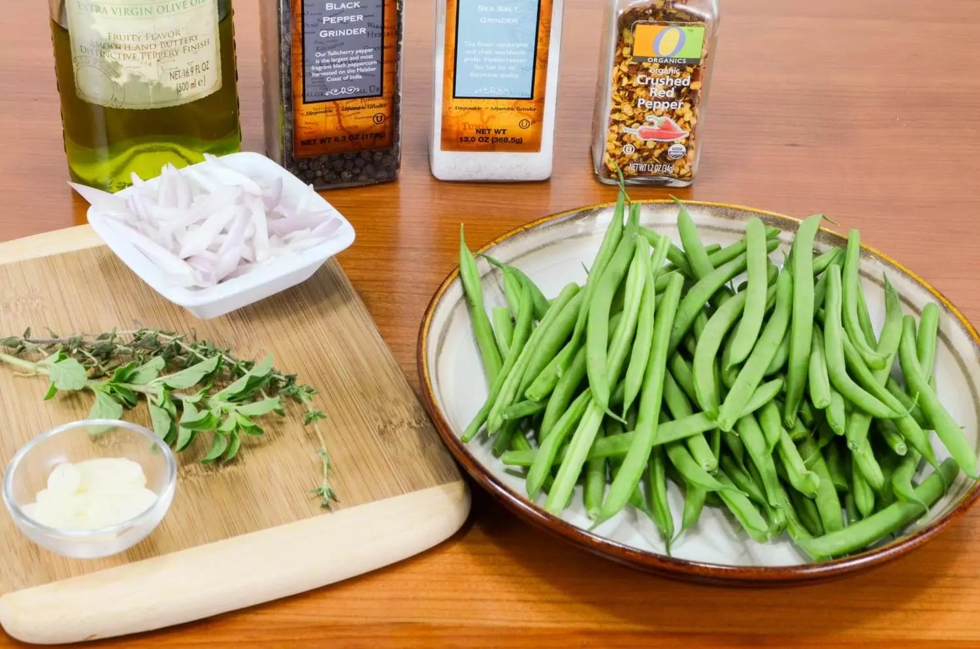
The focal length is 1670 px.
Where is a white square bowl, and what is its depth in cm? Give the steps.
Pixel: (247, 281)
Endpoints: (127, 266), (353, 232)
Size in pixels = √((353 − 127)² + (266 − 232)²) = 229 px
Real size ≈ 11.6 cm
Depth = focal length × real size ÷ size in pixels = 1670 × 11.6 ÷ 229 = 84.6 cm
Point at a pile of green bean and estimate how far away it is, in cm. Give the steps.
Pixel: (718, 386)
Endpoints: (479, 343), (973, 449)
Size in pixels = √((973 − 479)² + (449 − 343)²) = 505 px
Real size ≈ 23.1 cm
Depth = focal length × real size ÷ size in pixels = 1670 × 23.1 ÷ 505 = 76.4 cm
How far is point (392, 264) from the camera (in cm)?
93.4
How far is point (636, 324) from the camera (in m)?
0.776
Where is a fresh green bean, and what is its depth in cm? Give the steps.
Pixel: (646, 404)
Endpoints: (609, 518), (679, 275)
Size in pixels = √((679 − 609)² + (518 − 275)²) = 253 px
Real size ≈ 11.3 cm
Depth = focal length × real size ÷ size in pixels = 1670 × 11.3 ÷ 253 = 74.6 cm
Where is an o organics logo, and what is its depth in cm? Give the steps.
Pixel: (668, 42)
Endpoints: (633, 41), (703, 43)
Size in pixels = √((703 − 633)² + (43 − 41)²) = 70 px
Real size ≈ 3.9 cm
Depth = focal length × real size ÷ size in pixels = 1670 × 3.9 ÷ 70 = 93.0 cm
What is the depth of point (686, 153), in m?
0.987
